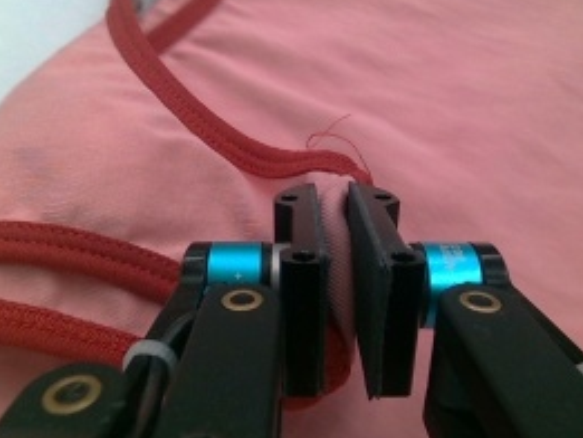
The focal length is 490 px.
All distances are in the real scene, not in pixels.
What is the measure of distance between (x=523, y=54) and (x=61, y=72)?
6.93 inches

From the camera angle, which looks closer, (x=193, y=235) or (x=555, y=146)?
(x=193, y=235)

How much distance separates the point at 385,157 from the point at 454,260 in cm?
7.8

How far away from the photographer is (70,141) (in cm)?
13.8

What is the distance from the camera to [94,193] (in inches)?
4.92

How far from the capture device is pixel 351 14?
0.670ft

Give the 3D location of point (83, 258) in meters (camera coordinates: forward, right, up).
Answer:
(0.106, -0.046, -0.009)

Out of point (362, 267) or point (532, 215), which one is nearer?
point (362, 267)

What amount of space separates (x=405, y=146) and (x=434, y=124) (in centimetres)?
1.7

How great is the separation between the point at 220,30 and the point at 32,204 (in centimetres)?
10.7

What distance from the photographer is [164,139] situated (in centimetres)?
14.5

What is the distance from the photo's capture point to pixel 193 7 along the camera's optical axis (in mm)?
195

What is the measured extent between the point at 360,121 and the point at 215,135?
1.97 inches

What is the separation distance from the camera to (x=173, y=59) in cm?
18.1

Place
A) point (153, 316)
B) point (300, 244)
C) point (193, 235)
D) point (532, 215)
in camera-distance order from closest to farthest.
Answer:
1. point (300, 244)
2. point (153, 316)
3. point (193, 235)
4. point (532, 215)

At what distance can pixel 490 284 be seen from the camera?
0.083 m

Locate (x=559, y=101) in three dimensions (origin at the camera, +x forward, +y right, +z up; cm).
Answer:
(18.1, 10.0, 4.4)

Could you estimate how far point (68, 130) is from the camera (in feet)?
0.464

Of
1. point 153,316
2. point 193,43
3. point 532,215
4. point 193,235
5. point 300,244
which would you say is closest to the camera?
point 300,244

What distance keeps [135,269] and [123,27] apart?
117 mm

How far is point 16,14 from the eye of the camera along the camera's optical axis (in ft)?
0.622

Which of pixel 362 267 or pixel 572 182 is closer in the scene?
pixel 362 267

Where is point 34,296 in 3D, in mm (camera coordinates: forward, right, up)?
(105, -56, -17)
